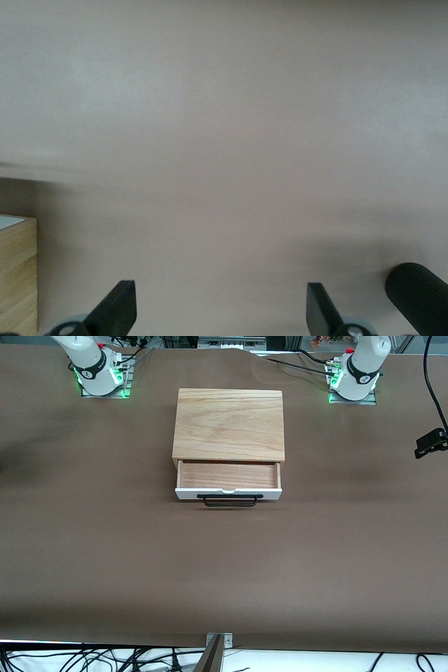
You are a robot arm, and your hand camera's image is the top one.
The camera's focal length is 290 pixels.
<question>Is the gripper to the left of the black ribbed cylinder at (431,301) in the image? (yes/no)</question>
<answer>yes</answer>
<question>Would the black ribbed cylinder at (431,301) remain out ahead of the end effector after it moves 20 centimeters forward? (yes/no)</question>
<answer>yes</answer>
